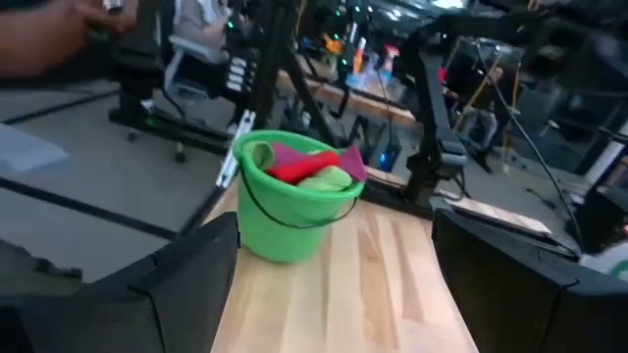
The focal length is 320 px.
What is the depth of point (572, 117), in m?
4.643
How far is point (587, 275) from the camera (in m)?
0.063
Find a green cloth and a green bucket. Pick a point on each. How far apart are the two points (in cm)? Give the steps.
Green cloth: at (332, 179), depth ~ 35.4 cm
Green bucket: at (287, 215), depth ~ 35.3 cm
Gap in the image plane ~ 6.3 cm
Depth gap = 35.4 - 35.3 = 0.1 cm
Distance = sqrt(gap in the image plane**2 + depth gap**2) = sqrt(6.3**2 + 0.1**2) = 6.3 cm
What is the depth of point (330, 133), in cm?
59.8
